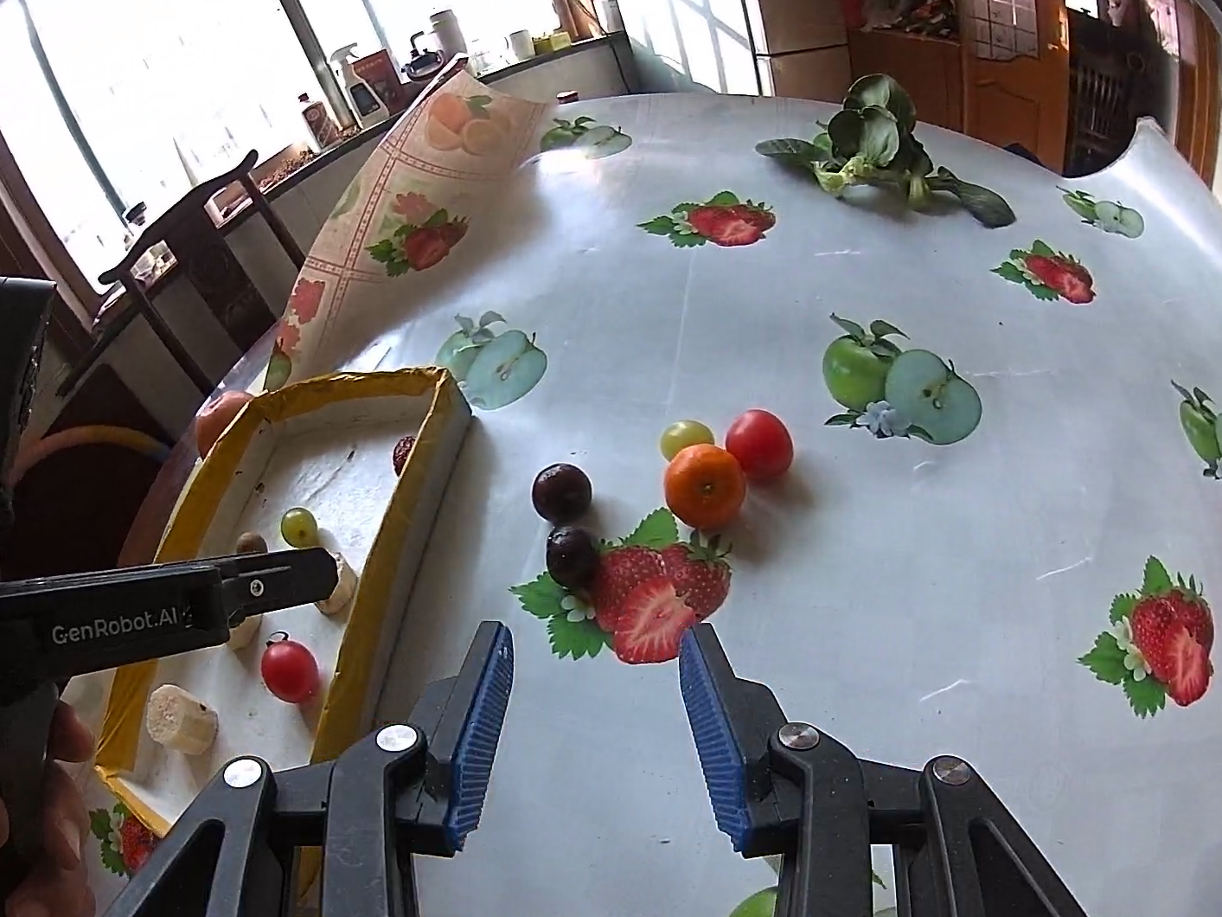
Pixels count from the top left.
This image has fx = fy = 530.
[INFO] width of the small orange at (705,484) in scene: 0.035 meters
[INFO] nearer of the shallow yellow-rimmed box at (316,445) and the small orange at (705,484): The small orange
[INFO] the shallow yellow-rimmed box at (316,445) to the small orange at (705,484) straight line: 0.283 meters
[INFO] the red tomato at (762,445) depth value: 0.228 meters
